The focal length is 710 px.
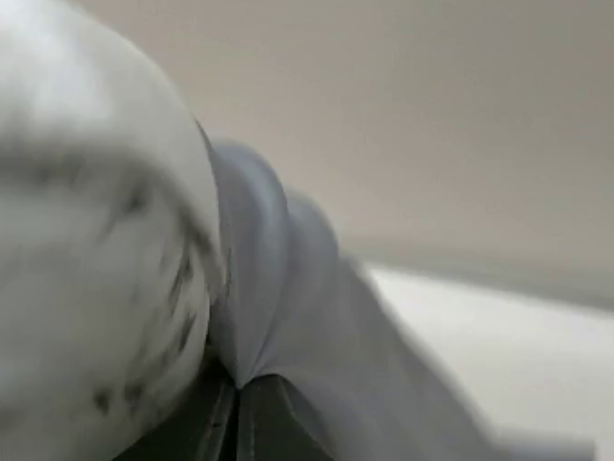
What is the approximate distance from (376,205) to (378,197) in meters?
0.011

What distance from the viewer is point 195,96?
818 mm

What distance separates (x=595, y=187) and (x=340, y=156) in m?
0.263

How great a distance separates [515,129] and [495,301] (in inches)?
8.95

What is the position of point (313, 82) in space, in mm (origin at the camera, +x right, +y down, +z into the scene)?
(6, -151, 741)

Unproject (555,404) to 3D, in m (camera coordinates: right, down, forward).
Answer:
(0.250, 0.176, 0.717)

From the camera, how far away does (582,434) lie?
68.7cm

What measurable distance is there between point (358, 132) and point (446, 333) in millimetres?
246

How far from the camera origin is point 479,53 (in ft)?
2.131

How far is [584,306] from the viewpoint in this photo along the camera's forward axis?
804 millimetres

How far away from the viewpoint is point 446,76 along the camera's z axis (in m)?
0.677

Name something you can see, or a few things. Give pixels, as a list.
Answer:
- pillowcase (309, 320)

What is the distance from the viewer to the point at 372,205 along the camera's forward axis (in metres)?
0.827

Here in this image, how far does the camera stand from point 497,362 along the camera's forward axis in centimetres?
76.5

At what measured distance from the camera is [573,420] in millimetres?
701
